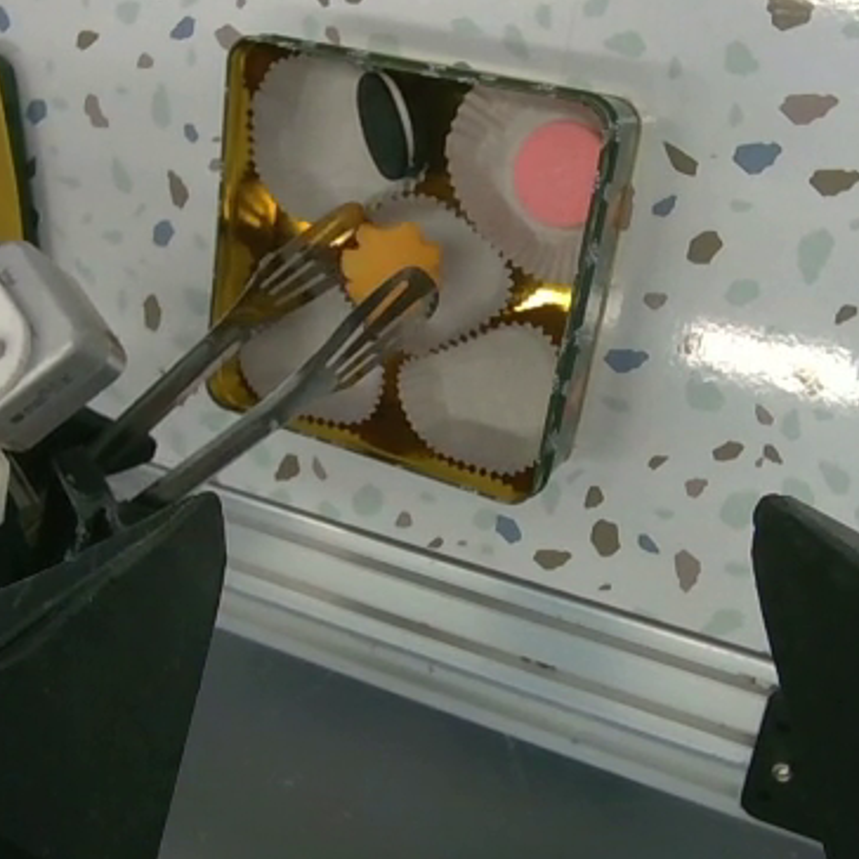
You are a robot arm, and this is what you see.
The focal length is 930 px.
If I tell a helper to swap the black cookie located at (385, 119) with the pinkish-red cookie located at (555, 168), in which direction would they carry the black cookie located at (385, 119) across the image, right or left?
Answer:
right
Would a block dropped immediately to the image-right of the black cookie located at (385, 119) crowd the space between the black cookie located at (385, 119) and the pinkish-red cookie located at (555, 168)?
Answer:
yes
If this photo were flipped upside down, would the orange cookie located at (390, 256) appear above the black cookie located at (385, 119)?
Answer:
yes
